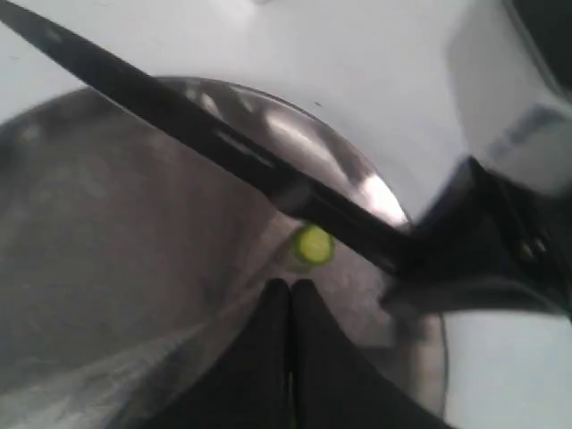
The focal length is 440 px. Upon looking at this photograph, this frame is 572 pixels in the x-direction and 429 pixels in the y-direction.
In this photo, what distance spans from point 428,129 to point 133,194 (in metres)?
0.226

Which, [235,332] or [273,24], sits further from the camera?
[273,24]

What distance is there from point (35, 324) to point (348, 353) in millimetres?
158

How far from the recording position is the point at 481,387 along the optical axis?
0.874ft

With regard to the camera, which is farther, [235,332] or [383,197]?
[383,197]

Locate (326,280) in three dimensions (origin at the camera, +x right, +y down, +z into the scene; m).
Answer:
(0.024, 0.048, 0.248)

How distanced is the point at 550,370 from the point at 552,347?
0.055 feet

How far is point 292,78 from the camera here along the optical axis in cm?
30.5

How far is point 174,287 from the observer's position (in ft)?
0.703

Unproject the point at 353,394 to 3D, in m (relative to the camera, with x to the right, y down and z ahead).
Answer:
(0.010, 0.030, 0.067)

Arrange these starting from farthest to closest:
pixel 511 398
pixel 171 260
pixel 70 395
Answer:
pixel 511 398 > pixel 171 260 > pixel 70 395

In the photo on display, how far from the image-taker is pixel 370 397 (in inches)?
2.63

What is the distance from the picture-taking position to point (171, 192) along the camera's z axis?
23.4cm

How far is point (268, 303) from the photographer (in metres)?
0.100

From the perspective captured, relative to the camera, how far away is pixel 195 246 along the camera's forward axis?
227 mm

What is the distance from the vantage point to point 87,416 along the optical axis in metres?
0.179

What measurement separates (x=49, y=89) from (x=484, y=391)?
0.296 metres
